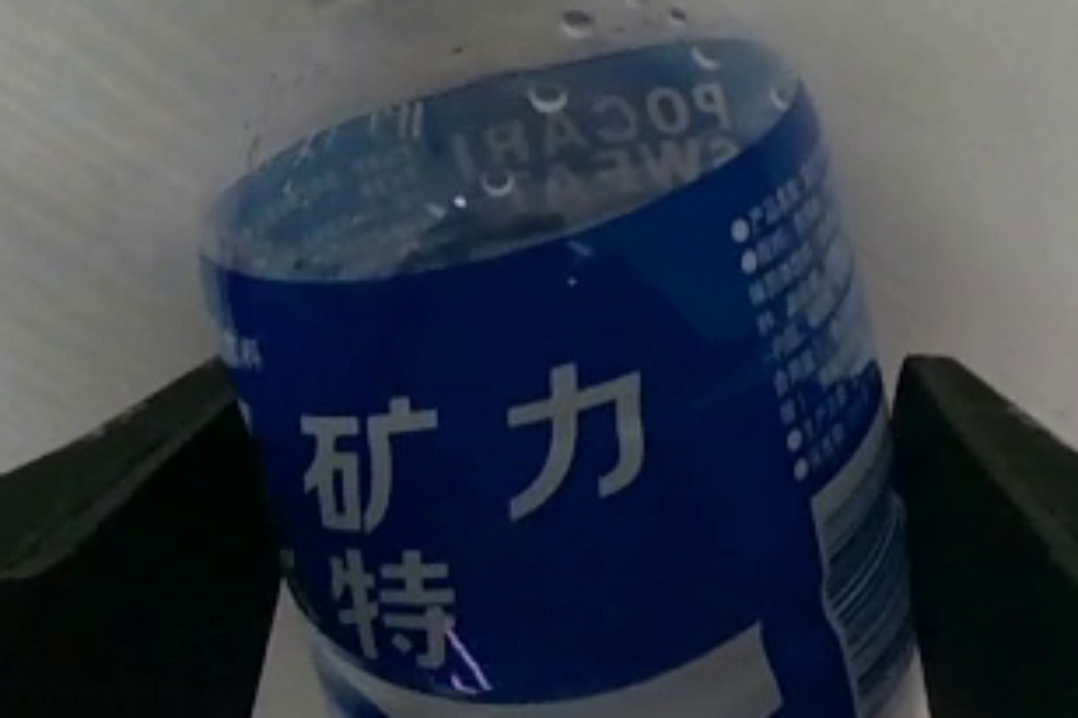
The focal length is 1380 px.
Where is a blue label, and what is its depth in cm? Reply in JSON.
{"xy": [575, 457], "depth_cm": 11.0}
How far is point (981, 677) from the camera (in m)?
0.110
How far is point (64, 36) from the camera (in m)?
0.156
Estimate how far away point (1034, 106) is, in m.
0.167
